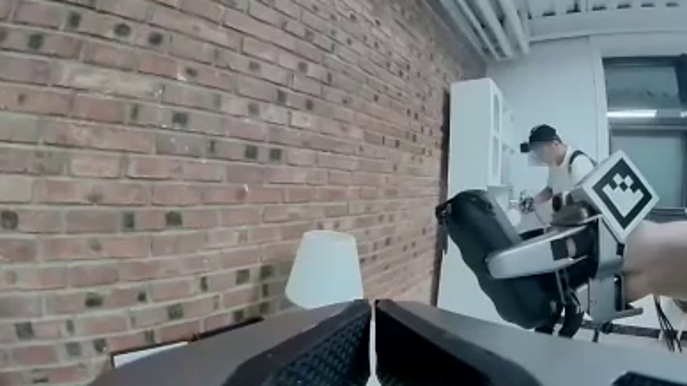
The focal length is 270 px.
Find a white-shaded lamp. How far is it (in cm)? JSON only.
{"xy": [326, 266], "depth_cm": 66.0}
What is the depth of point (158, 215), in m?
0.524
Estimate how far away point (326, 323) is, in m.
0.086
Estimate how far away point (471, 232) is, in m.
0.254
